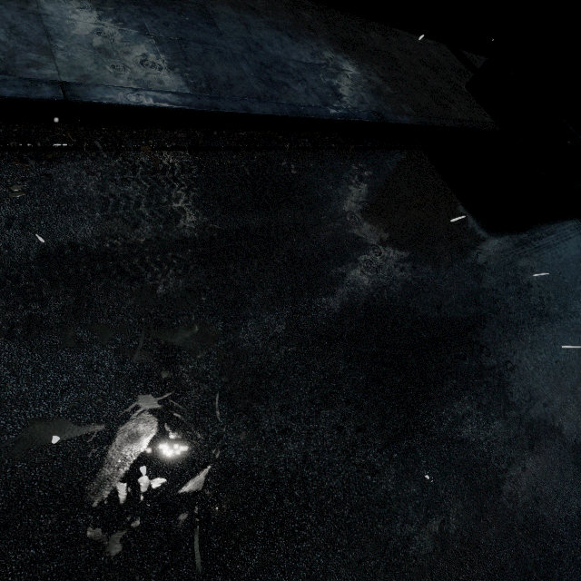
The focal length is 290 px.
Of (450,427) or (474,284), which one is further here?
(474,284)

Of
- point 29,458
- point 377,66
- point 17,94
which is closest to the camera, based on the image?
point 29,458

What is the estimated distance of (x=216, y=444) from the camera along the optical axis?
2.41 meters

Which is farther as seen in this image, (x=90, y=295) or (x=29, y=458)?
(x=90, y=295)

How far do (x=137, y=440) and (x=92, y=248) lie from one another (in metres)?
1.79

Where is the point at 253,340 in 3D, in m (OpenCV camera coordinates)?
(-0.37, 0.51, 2.94)

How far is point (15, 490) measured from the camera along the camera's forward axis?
1.88 metres

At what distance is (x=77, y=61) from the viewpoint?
11.2 ft

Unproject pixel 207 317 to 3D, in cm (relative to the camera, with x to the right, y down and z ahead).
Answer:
(-82, 26, 287)

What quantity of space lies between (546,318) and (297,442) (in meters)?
5.20

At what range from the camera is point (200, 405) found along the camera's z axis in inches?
98.3

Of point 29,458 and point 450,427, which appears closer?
point 29,458

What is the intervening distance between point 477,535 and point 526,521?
75cm

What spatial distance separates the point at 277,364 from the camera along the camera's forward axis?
292cm

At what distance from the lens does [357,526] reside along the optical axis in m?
2.52

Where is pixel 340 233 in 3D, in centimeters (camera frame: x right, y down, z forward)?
(72, -81, 415)

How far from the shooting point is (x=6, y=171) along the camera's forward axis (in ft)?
9.16

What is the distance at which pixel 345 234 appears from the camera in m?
4.18

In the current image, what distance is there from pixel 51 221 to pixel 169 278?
3.87 feet

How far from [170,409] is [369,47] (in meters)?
9.10

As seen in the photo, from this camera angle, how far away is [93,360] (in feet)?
7.73

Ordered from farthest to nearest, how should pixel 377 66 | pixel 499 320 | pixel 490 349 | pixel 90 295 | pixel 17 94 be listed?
pixel 377 66
pixel 499 320
pixel 490 349
pixel 17 94
pixel 90 295

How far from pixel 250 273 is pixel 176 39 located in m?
3.93
